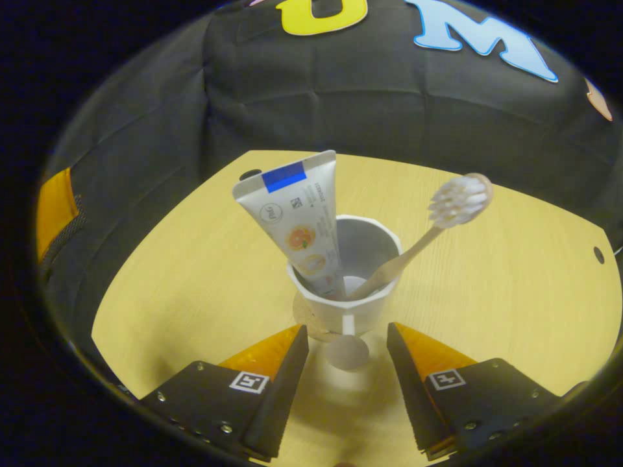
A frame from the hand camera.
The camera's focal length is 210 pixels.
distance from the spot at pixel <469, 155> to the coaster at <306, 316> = 20 in
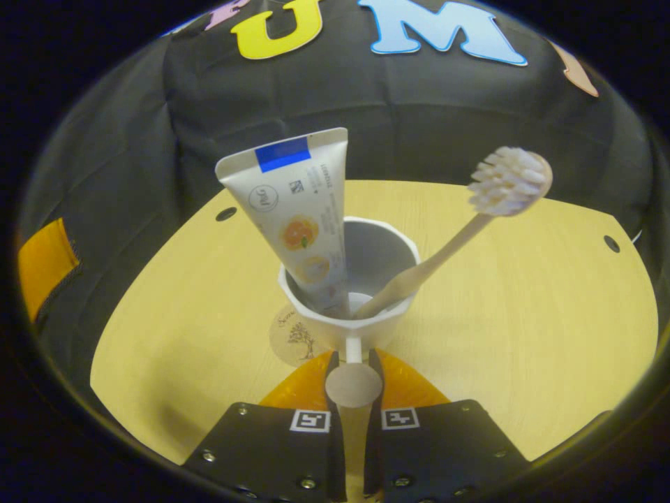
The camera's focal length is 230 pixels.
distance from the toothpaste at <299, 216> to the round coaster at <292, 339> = 7 in
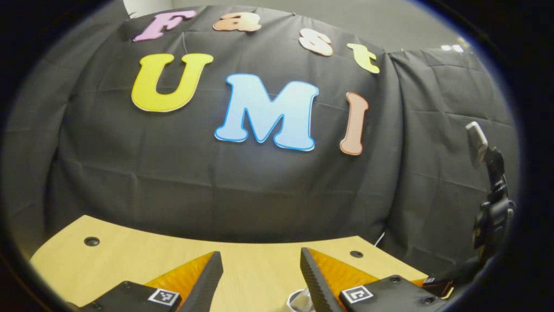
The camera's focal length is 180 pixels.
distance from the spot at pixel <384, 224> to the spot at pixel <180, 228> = 48 in
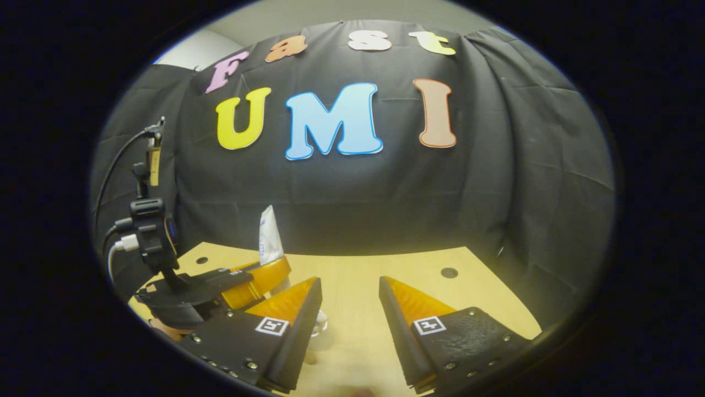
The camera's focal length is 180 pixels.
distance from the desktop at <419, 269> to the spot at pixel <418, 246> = 9 in
